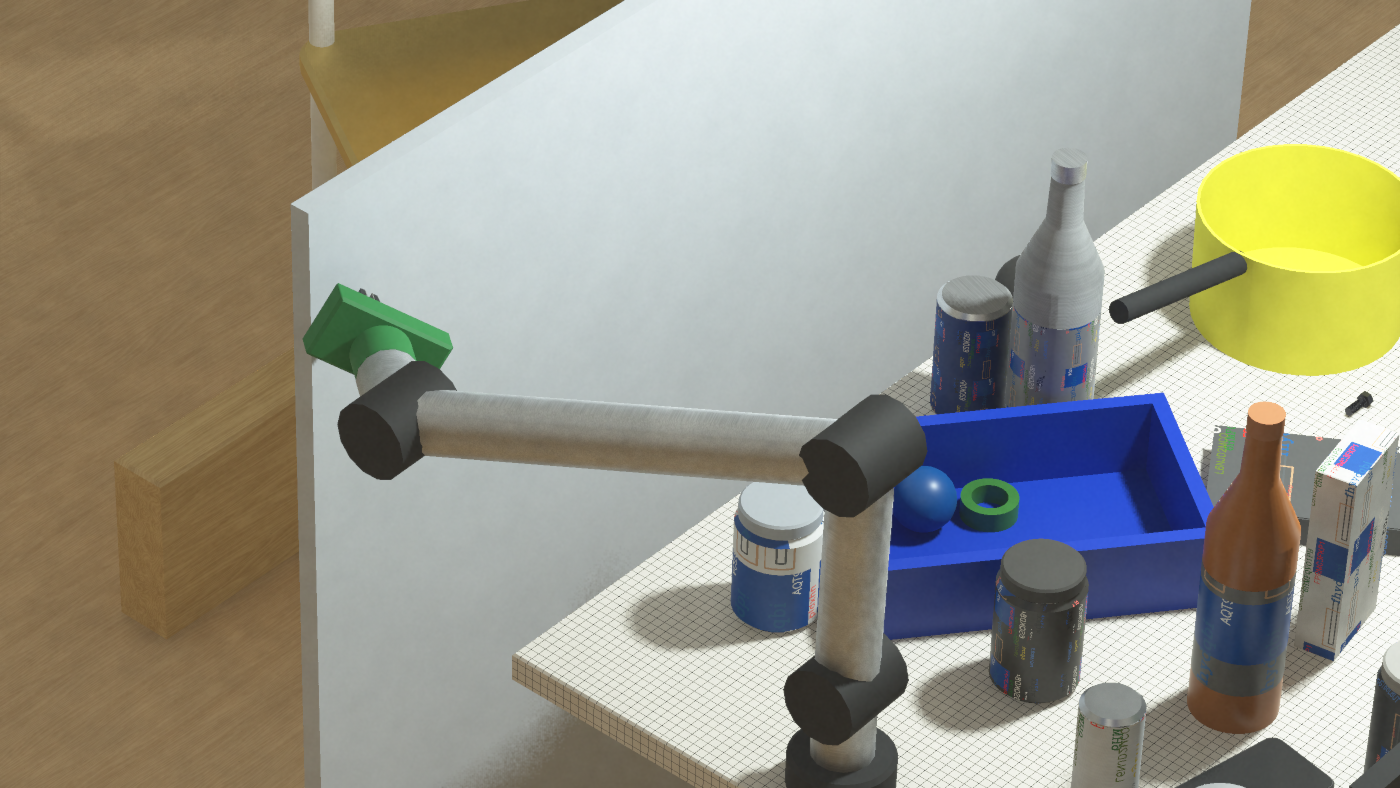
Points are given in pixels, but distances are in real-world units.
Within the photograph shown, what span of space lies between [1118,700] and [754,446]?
0.359m

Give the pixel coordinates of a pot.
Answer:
(1291,261)

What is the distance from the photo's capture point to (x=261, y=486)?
5700 millimetres

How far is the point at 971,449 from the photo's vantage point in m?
4.521

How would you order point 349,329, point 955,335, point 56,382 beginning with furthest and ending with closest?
point 56,382 → point 955,335 → point 349,329

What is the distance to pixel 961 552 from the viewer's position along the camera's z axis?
14.301 ft

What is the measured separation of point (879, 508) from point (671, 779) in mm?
1115

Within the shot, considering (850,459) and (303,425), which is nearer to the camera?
(850,459)

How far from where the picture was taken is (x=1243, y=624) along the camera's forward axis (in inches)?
166.54

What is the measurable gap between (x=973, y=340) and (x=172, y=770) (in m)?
1.320

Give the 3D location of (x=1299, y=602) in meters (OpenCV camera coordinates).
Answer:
(0.496, 0.173, 4.362)

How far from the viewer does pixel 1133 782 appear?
4.151 m

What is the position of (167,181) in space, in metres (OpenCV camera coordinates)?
(-0.644, -0.257, 6.372)

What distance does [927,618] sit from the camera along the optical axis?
172.33 inches

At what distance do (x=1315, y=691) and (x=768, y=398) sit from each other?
782mm

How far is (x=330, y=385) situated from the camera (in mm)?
4374

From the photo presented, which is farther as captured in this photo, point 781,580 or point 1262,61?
point 1262,61

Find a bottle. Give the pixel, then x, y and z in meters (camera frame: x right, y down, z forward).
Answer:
[1246, 588], at (0.436, 0.155, 4.208)

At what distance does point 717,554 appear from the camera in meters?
4.467
